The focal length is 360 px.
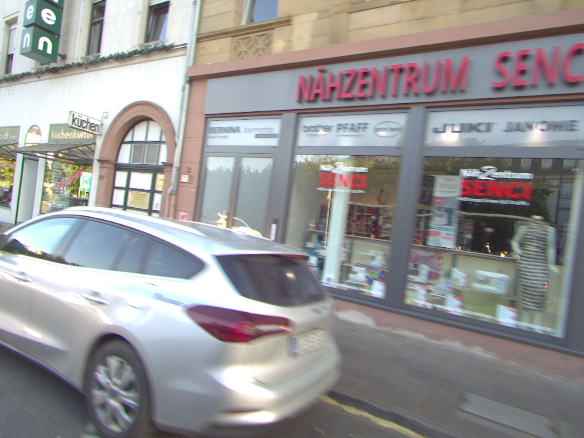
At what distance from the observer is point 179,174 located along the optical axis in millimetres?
8410

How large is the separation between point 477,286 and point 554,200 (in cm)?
703

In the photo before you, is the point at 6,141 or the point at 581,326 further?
the point at 6,141

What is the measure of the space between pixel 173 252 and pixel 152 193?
7.32 metres

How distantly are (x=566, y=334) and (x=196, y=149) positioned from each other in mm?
7476

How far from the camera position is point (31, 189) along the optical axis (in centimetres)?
1278

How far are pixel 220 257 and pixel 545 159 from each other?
4.86m

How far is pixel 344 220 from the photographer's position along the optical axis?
6707 mm

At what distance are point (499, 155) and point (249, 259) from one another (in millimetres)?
4540

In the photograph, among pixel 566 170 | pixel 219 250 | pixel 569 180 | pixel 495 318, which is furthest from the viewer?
pixel 569 180

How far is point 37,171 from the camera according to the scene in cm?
1285

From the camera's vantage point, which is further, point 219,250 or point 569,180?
point 569,180

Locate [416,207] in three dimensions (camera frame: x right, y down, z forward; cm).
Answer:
(199, -17, 580)

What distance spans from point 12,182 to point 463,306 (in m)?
17.0

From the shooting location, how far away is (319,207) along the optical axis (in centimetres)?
882

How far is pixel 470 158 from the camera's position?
17.8 feet

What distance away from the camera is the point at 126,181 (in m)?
9.88

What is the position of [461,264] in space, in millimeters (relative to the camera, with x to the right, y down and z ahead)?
(3085, 799, 6563)

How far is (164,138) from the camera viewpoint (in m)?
9.17

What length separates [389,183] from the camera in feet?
30.9

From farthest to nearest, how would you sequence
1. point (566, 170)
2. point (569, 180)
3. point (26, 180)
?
point (26, 180), point (569, 180), point (566, 170)

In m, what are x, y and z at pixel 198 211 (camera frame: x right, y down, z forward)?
(-2.13, -0.16, 8.14)

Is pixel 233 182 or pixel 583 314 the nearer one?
pixel 583 314
